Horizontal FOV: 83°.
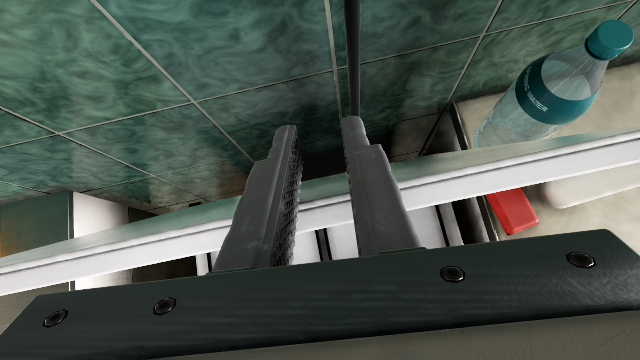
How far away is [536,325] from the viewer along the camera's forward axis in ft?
0.191

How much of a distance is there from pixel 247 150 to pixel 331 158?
24.1 centimetres

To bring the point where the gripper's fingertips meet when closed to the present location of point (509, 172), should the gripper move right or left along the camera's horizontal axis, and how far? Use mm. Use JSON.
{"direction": "right", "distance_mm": 95}

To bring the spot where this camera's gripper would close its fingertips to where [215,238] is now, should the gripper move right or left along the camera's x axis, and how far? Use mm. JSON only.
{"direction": "left", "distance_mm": 56}

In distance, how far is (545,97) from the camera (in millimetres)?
439

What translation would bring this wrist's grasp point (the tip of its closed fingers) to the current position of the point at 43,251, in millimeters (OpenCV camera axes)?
(-195, 73, 49)

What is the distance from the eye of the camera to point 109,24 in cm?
35.9

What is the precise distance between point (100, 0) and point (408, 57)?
1.253 ft

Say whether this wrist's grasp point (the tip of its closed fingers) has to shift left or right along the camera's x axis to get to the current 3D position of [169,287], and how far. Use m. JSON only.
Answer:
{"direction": "left", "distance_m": 0.034}

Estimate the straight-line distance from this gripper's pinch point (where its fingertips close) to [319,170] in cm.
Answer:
78.9

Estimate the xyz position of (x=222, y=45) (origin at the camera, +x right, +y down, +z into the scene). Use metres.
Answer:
(-0.113, -0.156, 0.422)

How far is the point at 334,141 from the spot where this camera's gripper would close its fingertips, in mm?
598

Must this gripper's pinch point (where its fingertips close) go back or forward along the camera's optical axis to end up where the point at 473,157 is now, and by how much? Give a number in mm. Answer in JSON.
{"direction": "forward", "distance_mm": 53}

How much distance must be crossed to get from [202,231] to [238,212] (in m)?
0.079

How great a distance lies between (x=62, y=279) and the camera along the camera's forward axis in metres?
0.198

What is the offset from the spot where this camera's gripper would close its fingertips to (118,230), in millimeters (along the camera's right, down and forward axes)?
(-186, 69, 128)

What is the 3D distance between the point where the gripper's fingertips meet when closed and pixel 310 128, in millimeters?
505

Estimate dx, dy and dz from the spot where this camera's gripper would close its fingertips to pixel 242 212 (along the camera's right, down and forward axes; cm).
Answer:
(-2.7, 3.4, -8.2)

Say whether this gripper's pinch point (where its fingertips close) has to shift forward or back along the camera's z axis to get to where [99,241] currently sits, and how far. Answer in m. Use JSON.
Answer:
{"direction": "forward", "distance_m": 0.023}

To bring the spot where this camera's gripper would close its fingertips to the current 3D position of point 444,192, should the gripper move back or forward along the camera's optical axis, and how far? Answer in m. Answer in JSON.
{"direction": "back", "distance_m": 0.021}
